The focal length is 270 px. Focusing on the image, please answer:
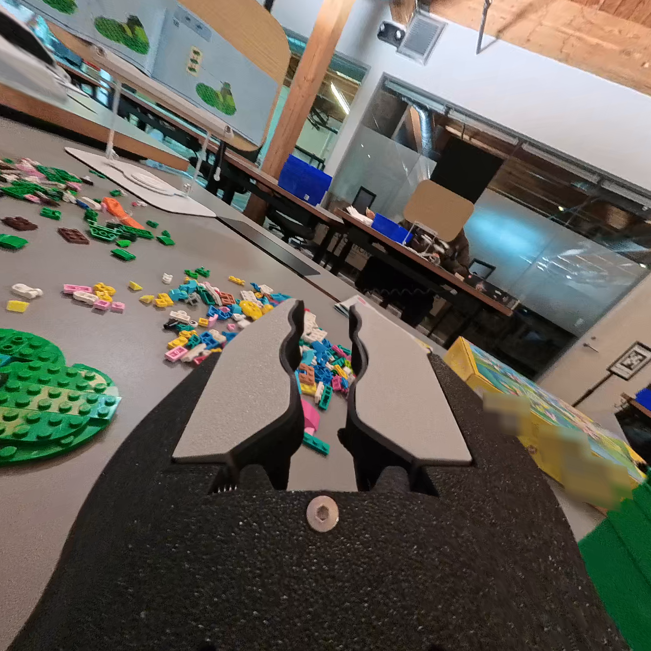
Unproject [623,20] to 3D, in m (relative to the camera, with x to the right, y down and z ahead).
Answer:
(2.728, -2.787, 2.499)

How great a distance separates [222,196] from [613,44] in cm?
391.2

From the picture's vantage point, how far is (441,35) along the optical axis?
10.100 feet

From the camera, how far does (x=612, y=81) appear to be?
2.66m

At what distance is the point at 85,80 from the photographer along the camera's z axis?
10.227 ft

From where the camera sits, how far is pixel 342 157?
3750 mm

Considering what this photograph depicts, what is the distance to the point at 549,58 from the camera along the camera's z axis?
2791mm

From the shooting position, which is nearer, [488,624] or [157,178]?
[488,624]

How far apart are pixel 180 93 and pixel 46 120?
10.82 inches

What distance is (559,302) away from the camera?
3.25m

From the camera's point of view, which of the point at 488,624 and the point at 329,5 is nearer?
the point at 488,624

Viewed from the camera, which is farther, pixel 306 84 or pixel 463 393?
pixel 306 84

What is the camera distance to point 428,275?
171.9cm

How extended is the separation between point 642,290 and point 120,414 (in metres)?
4.52

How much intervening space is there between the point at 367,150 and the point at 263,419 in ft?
14.34

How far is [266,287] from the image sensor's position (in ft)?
1.32

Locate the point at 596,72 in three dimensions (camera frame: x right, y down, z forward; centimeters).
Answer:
(262.8, -245.4, 265.2)

